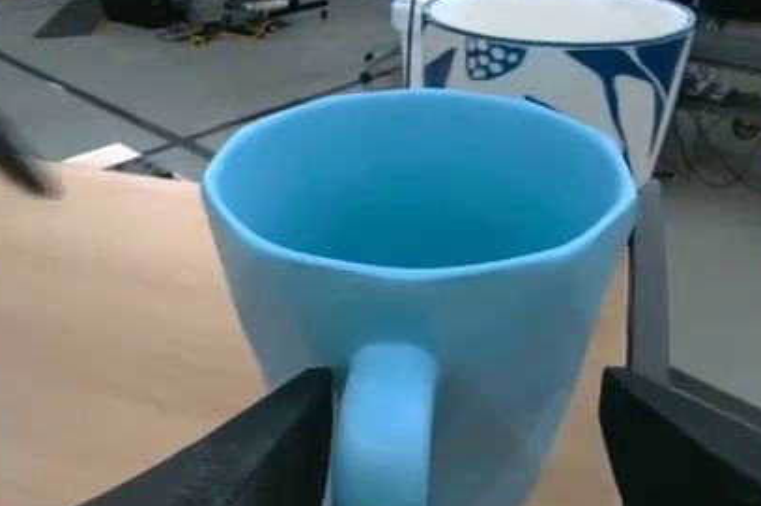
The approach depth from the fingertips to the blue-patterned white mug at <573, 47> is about 8 cm.
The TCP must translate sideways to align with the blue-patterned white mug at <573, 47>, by 3 cm to the right.
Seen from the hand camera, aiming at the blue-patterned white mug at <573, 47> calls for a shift up.
